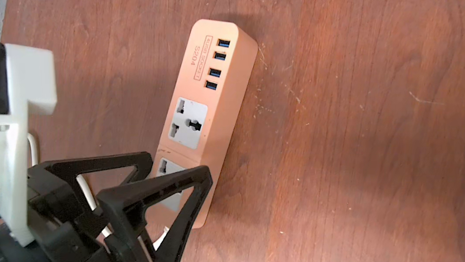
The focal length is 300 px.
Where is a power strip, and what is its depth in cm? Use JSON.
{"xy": [219, 57], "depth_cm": 23.3}
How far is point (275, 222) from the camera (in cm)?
22.5
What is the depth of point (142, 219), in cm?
17.4
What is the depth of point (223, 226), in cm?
24.9
